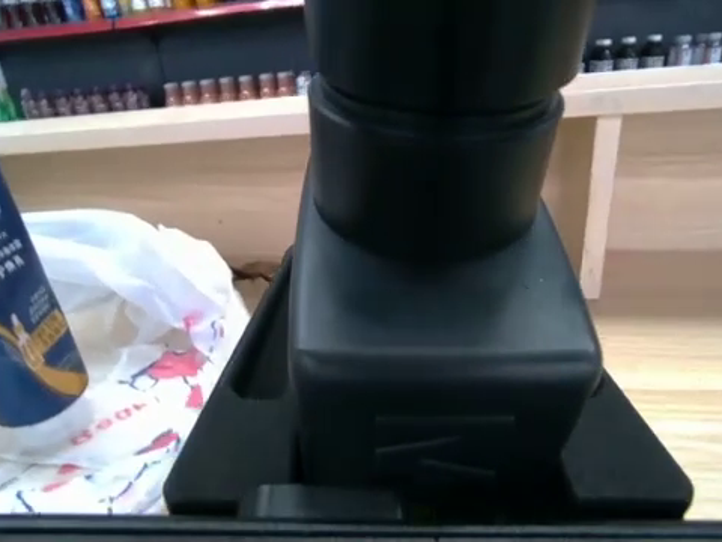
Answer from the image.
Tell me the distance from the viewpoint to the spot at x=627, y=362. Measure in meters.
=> About 0.357 m.
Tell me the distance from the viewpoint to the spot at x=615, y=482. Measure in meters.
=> About 0.066 m.
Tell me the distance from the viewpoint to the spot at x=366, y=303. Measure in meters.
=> About 0.062 m.
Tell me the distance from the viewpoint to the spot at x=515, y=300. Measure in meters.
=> About 0.063 m.
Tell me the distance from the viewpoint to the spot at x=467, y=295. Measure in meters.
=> About 0.063 m.
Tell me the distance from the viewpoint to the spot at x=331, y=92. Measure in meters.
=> About 0.062 m.
